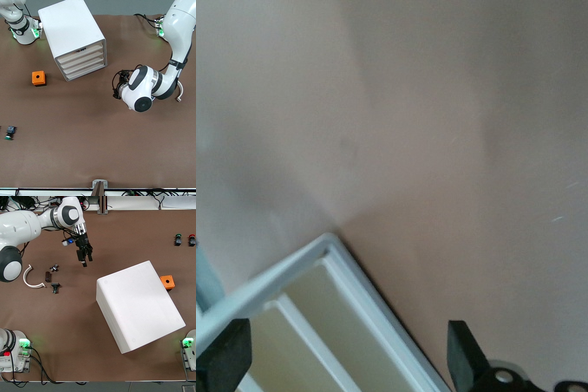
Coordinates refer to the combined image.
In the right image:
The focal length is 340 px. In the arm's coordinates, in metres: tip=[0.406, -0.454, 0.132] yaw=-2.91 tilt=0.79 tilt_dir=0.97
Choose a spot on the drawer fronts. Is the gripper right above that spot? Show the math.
Drawer fronts: at (325, 346)
Spot straight below the gripper: (463, 209)
Gap right in the image ≈ -0.086 m
Gap up in the image ≈ -0.146 m
Image right, in the arm's axes = (cos(yaw), sin(yaw)) = (cos(-2.91), sin(-2.91)) = (-0.973, -0.230)
Image up, in the arm's axes = (-sin(yaw), cos(yaw)) = (0.230, -0.973)
Move = gap right × image right + gap up × image up = -0.086 × (-0.973, -0.230) + (-0.146) × (0.230, -0.973) = (0.050, 0.162) m
Target = tip + move = (0.406, -0.454) + (0.050, 0.162) = (0.456, -0.292) m
Distance to move = √(0.050² + 0.162²) = 0.170 m
Lined up (within 0.02 m)? 0.170 ≥ 0.02, so no
